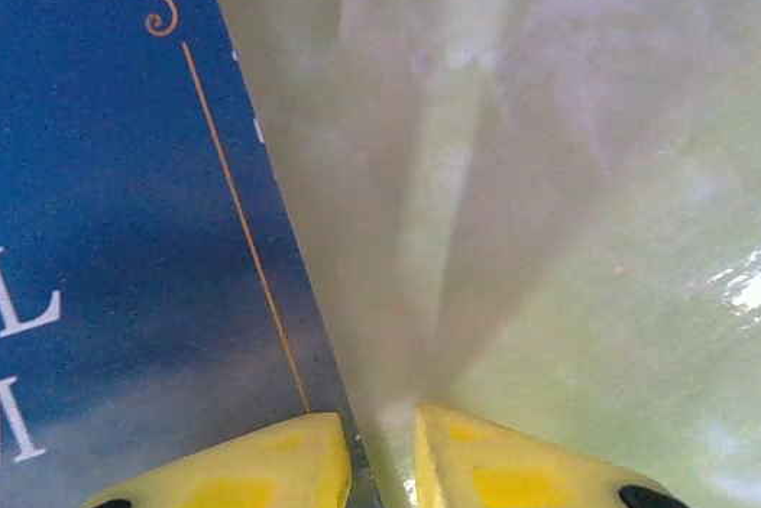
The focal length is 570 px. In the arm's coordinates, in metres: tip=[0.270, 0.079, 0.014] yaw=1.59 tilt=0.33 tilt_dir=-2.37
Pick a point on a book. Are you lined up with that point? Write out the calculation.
Book: pixel (107, 316)
Where the gripper would land: (377, 418)
Gap right in the image ≈ -0.038 m
Gap up in the image ≈ 0.023 m
Image right, in the arm's axes = (cos(yaw), sin(yaw)) = (cos(1.59), sin(1.59)) = (-0.019, 1.000)
Image up, in the arm's axes = (-sin(yaw), cos(yaw)) = (-1.000, -0.019)
Move = gap right * image right + gap up * image up = -0.038 * (-0.019, 1.000) + 0.023 * (-1.000, -0.019) = (-0.022, -0.038) m
Target = tip + move = (0.270, 0.079) + (-0.022, -0.038) = (0.248, 0.041) m
Distance to move = sqrt((-0.022)^2 + (-0.038)^2) = 0.044 m
Lined up (within 0.02 m)? 0.044 >= 0.02, so no
